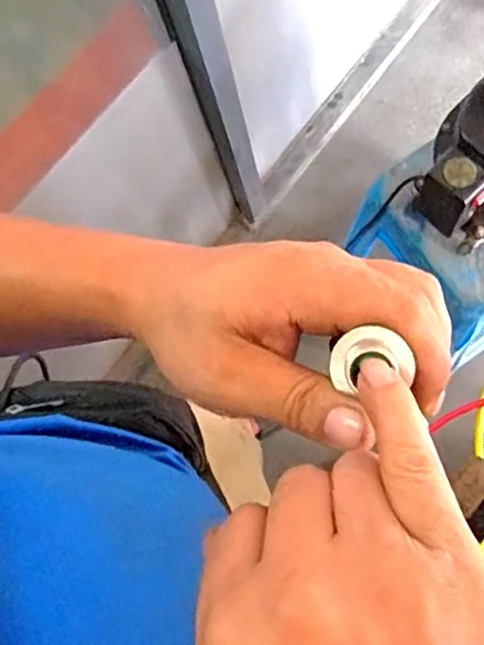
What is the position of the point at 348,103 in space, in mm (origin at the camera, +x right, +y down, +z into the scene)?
(263, -538, 1482)

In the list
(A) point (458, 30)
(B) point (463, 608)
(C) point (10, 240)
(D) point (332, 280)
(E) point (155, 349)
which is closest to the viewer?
(B) point (463, 608)

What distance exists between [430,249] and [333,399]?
74.7 cm

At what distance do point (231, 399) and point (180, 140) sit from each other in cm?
74.7

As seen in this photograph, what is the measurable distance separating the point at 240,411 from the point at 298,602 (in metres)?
0.08

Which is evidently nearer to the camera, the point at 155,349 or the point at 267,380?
the point at 267,380

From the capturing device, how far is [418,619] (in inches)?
6.00

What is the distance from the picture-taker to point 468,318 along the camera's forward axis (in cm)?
90.7

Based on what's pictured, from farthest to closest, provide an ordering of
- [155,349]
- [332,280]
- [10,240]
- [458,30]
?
[458,30]
[10,240]
[155,349]
[332,280]

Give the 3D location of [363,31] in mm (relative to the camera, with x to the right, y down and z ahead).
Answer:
(288, -687, 1409)

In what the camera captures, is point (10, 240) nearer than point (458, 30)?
Yes

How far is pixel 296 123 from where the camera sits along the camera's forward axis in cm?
136.5

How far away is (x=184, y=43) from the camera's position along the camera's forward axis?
0.82 meters

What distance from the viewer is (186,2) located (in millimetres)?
776

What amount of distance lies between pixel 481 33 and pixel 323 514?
173.4 cm

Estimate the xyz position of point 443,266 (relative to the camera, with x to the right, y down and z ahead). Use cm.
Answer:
(29.8, -8.4, 88.8)

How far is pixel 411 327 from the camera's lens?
203 millimetres

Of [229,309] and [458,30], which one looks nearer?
[229,309]

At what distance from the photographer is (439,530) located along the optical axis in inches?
6.47

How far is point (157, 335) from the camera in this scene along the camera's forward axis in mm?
244

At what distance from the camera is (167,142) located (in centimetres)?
90.5

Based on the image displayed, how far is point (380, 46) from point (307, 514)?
155.4 centimetres

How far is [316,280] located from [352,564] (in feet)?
0.30
